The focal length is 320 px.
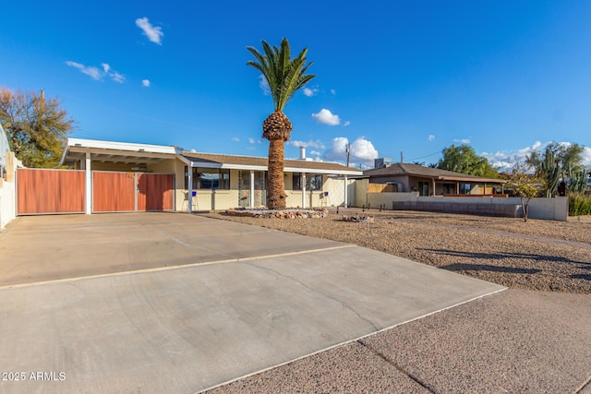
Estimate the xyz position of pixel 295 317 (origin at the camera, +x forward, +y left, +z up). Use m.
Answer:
(3.77, -0.01, -1.42)

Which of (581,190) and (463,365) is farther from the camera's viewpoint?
(581,190)

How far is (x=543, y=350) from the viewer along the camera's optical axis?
311 cm

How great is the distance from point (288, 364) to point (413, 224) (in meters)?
10.9

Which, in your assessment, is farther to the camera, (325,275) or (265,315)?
(325,275)

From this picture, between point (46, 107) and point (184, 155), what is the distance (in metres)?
18.8

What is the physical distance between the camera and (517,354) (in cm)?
301

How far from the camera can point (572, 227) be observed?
40.7 ft

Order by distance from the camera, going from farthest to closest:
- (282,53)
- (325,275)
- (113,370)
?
1. (282,53)
2. (325,275)
3. (113,370)

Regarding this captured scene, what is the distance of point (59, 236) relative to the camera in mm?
8945

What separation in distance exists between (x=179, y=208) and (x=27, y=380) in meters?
17.4

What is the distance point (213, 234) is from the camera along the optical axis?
379 inches

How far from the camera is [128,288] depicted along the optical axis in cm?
452

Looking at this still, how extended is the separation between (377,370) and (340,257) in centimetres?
404

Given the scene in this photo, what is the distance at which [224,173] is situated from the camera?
20.1 m

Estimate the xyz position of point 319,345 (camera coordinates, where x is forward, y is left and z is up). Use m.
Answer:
(3.14, -0.24, -1.46)

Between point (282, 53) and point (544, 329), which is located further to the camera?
point (282, 53)

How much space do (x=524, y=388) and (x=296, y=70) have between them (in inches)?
599

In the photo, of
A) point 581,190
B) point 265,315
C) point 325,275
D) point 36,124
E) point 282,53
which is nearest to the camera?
point 265,315

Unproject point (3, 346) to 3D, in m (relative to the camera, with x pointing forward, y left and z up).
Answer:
(2.92, 2.66, -1.36)

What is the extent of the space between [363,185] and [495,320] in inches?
920

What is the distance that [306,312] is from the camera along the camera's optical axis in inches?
155

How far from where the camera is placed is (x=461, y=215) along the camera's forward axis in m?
17.7
